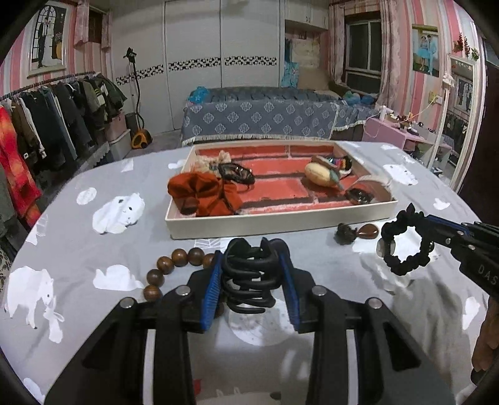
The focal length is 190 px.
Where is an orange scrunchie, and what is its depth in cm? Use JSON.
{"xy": [217, 196], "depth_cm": 24.1}
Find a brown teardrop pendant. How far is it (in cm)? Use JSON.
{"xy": [370, 231], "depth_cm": 22.4}
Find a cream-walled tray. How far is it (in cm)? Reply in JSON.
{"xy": [255, 220], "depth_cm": 21.8}
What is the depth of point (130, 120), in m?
2.397
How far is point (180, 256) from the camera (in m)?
0.196
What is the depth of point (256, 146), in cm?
40.8
